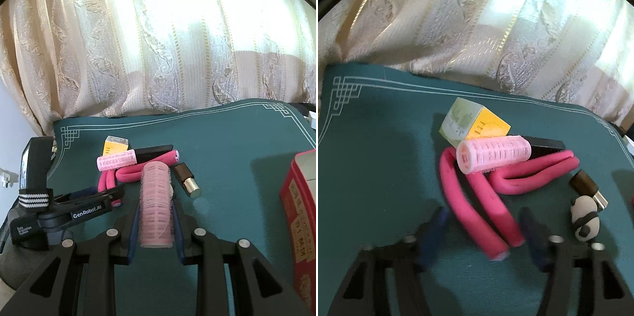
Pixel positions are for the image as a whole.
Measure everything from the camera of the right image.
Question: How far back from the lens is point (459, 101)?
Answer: 14.6 cm

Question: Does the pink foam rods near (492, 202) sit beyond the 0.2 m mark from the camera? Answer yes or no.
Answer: No

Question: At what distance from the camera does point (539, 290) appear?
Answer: 7.9 cm

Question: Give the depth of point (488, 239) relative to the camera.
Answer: 9.7 cm

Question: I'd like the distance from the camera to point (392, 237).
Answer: 10.1 cm

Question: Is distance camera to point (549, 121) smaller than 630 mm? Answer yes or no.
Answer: Yes

